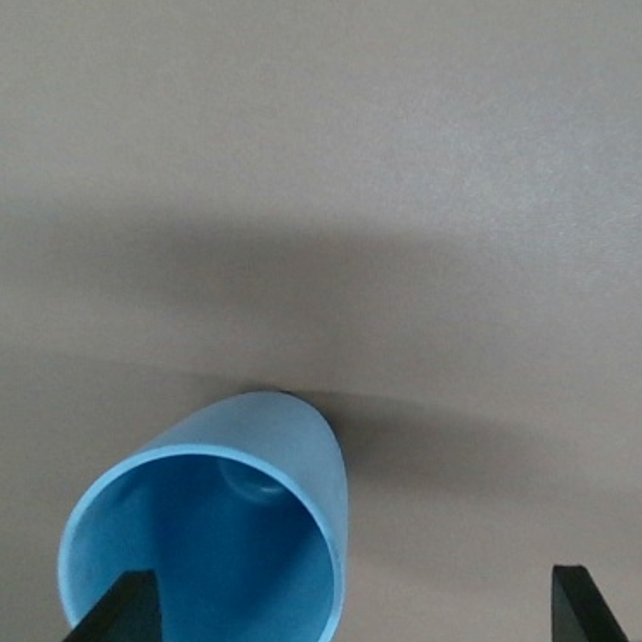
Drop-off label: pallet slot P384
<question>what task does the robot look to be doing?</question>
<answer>Probably picking up or placing a cup</answer>
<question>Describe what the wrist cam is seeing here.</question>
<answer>A light blue, open-topped cup sits in the lower left on a plain grey-beige surface. Two dark gripper fingertips poke in at the bottom edge, one of them overlapping the cup's opening. Soft shadows spread across the surface, and the rest of the view is empty.</answer>
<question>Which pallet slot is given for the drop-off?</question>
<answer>The drop-off is pallet slot P384.</answer>
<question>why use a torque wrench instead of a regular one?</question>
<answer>It lets you tighten a fastener to a set torque so you don't over- or under-tighten it.</answer>
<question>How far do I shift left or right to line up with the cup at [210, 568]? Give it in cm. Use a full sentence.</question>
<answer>The TCP must translate sideways to align with the cup at [210, 568], by 5.7 cm left.</answer>
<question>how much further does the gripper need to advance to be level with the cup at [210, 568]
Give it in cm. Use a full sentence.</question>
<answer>Along the gripper's pointing direction, the cup at [210, 568] lies ahead of the fingertips by 7.3 cm.</answer>
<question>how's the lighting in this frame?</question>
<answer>Dim and soft, with diffuse shadows</answer>
